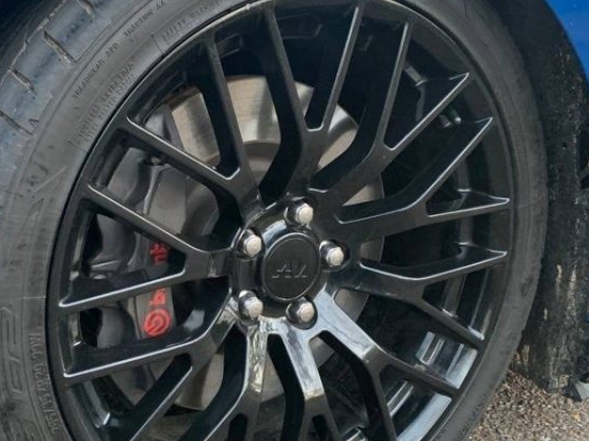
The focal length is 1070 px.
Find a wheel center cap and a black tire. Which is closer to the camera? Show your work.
Wheel center cap: at (290, 266), depth ~ 114.3 cm
Black tire: at (45, 157), depth ~ 100.0 cm
Compare the depths: 100.0 < 114.3
Answer: black tire
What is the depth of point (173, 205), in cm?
117.3
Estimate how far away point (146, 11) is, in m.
1.012
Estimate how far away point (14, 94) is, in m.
0.998
